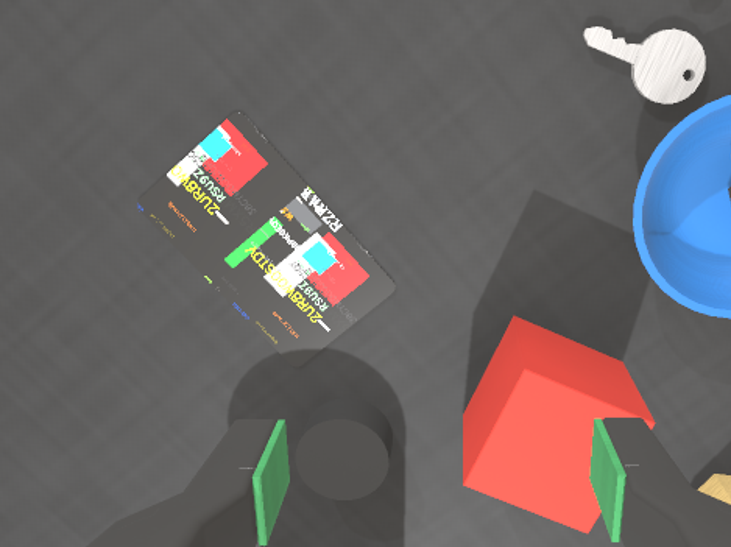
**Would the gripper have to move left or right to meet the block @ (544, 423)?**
right

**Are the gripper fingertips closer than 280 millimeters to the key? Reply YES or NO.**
YES.

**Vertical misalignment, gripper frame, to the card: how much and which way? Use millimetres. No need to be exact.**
up 12

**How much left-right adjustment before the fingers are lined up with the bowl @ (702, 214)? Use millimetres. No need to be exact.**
right 95

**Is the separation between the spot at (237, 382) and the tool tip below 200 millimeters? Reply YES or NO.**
YES.

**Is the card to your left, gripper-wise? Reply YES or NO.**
YES.

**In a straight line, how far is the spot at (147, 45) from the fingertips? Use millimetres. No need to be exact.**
179

